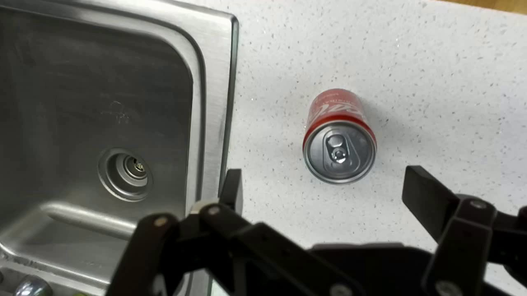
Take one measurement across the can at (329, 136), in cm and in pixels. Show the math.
True size: about 5.0 cm
Endpoints: (304, 136), (374, 136)
Size in pixels = 374 - 304 = 70 px
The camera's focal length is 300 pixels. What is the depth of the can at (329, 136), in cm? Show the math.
Distance from the camera = focal length * true size / size in pixels = 300 * 5.0 / 70 = 21.4 cm
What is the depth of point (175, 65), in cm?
46.5
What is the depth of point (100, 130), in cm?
54.5
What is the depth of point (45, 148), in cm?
57.6
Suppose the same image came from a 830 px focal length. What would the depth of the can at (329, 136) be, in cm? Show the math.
Distance from the camera = focal length * true size / size in pixels = 830 * 5.0 / 70 = 59.3 cm
